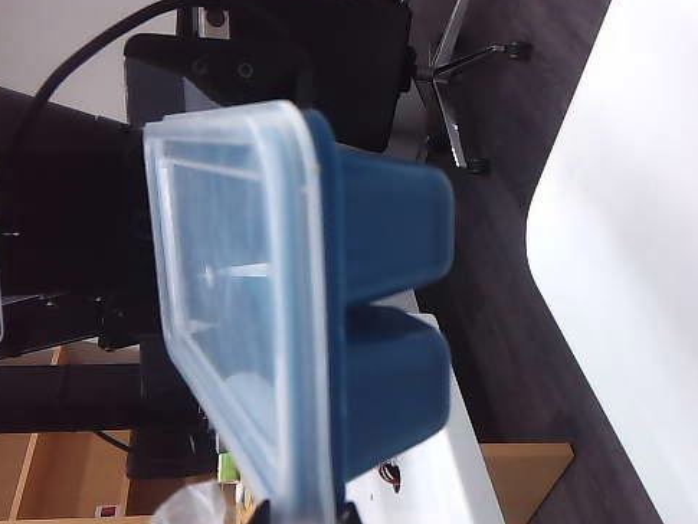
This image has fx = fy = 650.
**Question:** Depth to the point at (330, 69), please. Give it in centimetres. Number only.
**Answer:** 193.5

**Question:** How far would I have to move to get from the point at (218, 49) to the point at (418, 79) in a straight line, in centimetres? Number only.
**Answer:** 232.2

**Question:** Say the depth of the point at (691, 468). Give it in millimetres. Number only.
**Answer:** 313

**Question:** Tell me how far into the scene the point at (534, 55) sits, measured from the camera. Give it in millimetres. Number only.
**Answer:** 1878

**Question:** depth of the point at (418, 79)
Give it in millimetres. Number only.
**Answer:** 2435

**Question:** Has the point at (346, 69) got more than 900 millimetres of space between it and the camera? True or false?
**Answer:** true

